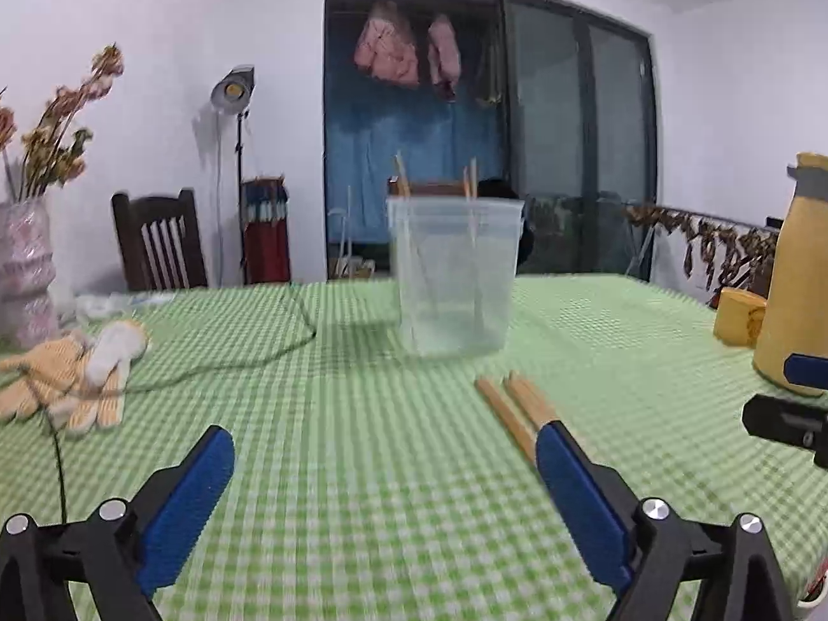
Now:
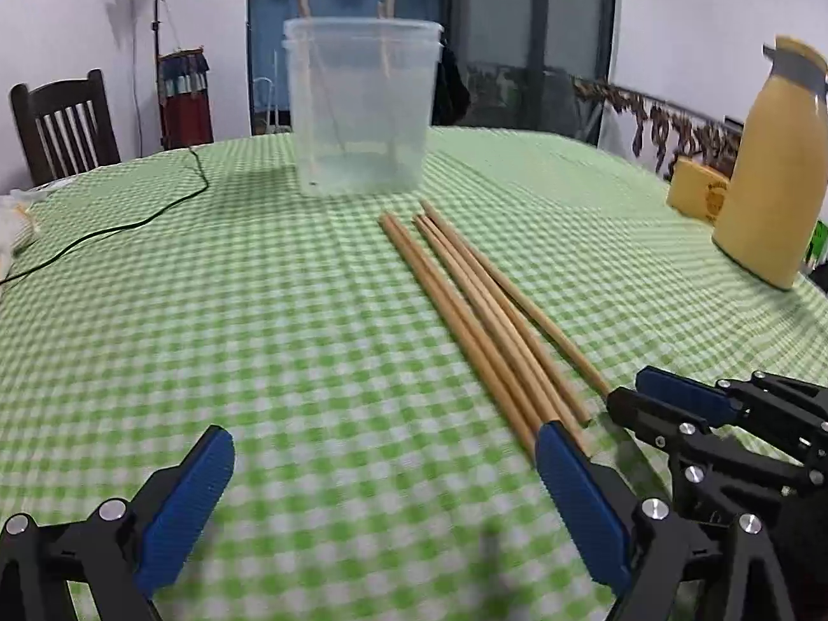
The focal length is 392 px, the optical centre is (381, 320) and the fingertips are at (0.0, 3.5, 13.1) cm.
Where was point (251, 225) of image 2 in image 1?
[366, 380]
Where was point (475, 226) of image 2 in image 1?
[552, 385]
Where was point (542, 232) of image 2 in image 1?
[607, 386]
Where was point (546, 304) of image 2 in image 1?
[611, 454]
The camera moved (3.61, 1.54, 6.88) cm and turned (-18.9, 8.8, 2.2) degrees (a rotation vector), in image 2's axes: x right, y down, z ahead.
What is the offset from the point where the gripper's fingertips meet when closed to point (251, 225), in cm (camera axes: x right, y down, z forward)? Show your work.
Match in image 1: (366, 380)
Lens distortion: too large to triangulate
Estimated depth ≈ 31.0 cm
Right of the camera ≈ -10.9 cm
Down from the camera ≈ -8.0 cm
Offset = (right, down, depth) - fingertips = (-10.9, -8.0, 31.0) - (0.0, 3.5, 13.1) = (-10.9, -11.5, 17.9) cm
Between the fingers? no
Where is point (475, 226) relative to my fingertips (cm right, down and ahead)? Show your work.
Match in image 1: (552, 385)
Lens distortion: too large to triangulate
Estimated depth ≈ 32.2 cm
Right of the camera ≈ 8.0 cm
Down from the camera ≈ -8.1 cm
Offset = (right, down, depth) - fingertips = (8.0, -8.1, 32.2) - (0.0, 3.5, 13.1) = (8.0, -11.6, 19.1) cm
Between the fingers? no
